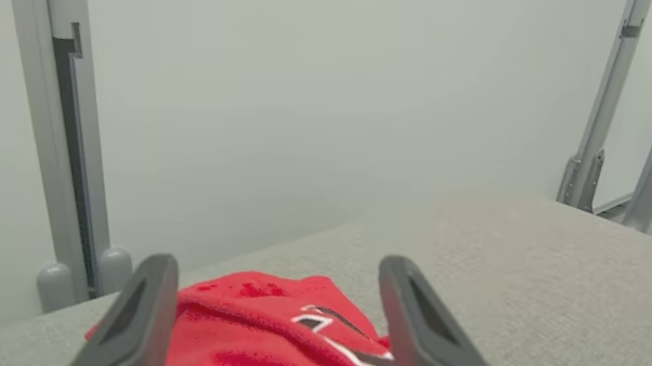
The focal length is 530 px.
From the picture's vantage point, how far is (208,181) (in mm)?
685

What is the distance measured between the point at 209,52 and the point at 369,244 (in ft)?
1.067

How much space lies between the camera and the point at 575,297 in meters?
0.379

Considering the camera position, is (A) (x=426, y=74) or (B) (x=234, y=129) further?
(A) (x=426, y=74)

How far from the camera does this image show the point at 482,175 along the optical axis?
3.501ft

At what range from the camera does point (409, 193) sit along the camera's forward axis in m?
0.945

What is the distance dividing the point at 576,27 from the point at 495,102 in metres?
0.229

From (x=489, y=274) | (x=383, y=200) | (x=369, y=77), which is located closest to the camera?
(x=489, y=274)

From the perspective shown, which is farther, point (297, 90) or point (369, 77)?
point (369, 77)

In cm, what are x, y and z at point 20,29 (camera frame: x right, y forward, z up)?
(-28.8, 49.5, 14.4)

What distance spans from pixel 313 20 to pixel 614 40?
778mm

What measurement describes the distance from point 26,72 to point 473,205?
45.3cm

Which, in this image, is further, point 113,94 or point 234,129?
point 234,129

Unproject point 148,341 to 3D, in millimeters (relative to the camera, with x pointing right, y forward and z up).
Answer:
(-27, 77, -24)

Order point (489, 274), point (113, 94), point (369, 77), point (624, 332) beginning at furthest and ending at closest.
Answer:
point (369, 77)
point (113, 94)
point (489, 274)
point (624, 332)

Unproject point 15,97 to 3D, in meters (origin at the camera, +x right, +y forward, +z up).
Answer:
(-0.304, 0.510, 0.084)

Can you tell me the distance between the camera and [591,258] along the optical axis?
0.441m

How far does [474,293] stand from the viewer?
0.369 meters

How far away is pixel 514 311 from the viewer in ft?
1.161

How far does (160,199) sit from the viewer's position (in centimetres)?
65.3

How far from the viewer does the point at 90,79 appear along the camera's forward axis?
55.3 centimetres

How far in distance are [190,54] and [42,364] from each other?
1.365ft

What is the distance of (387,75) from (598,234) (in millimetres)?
410
